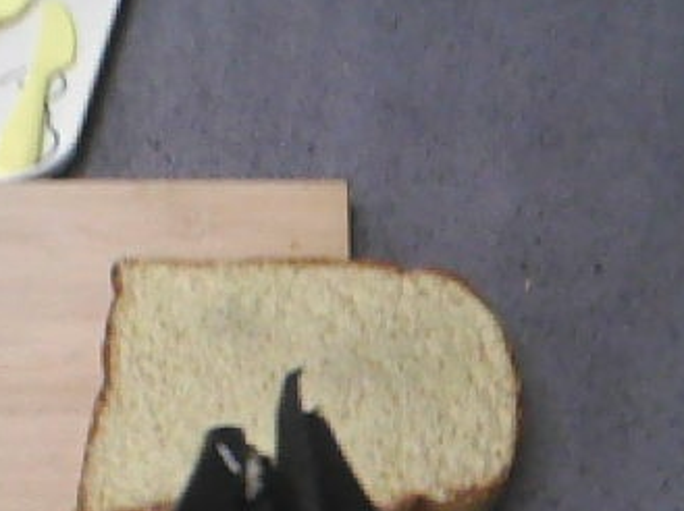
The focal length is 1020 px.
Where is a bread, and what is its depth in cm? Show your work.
Location: (404, 358)
Edges: (94, 406), (516, 406)
Size in pixels = 516 - 94 = 422 px
Actual size ~ 13.8 cm
Depth = focal length * actual size / size in pixels = 1020 * 13.8 / 422 = 33.4 cm
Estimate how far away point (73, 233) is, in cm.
42.6
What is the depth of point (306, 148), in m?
0.489
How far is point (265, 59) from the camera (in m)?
0.551
